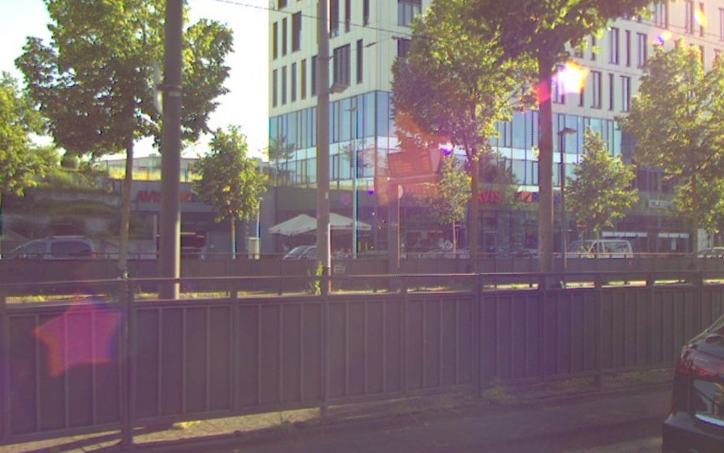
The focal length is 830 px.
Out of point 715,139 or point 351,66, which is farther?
point 351,66

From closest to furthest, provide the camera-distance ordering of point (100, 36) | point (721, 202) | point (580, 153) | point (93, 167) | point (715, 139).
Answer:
point (100, 36)
point (715, 139)
point (580, 153)
point (721, 202)
point (93, 167)

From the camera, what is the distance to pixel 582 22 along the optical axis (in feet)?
24.8

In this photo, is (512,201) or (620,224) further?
(620,224)

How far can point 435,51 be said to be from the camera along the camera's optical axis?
21.3m

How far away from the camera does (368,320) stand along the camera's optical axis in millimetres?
5968

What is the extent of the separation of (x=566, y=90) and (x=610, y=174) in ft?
67.3

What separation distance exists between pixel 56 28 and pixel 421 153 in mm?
9074

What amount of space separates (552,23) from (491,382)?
310cm

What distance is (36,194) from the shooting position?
48.5 metres

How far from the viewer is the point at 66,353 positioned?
4651mm

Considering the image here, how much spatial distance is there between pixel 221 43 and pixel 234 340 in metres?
12.8

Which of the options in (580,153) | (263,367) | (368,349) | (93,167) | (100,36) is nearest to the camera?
(263,367)

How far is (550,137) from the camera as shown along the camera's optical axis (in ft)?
24.8

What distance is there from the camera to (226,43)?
16.9 metres

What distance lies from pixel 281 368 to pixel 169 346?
810mm

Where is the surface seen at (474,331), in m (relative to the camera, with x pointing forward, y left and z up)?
(6.59, -0.87, -0.79)

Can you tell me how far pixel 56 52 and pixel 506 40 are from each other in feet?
33.8

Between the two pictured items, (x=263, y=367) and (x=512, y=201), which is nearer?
(x=263, y=367)

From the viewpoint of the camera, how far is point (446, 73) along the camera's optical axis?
2251 cm

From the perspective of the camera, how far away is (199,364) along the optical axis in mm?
5202

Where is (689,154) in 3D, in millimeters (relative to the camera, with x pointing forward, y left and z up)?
(28580, -10761, 2286)

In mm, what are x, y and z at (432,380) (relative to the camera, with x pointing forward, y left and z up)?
(6292, -519, -1103)
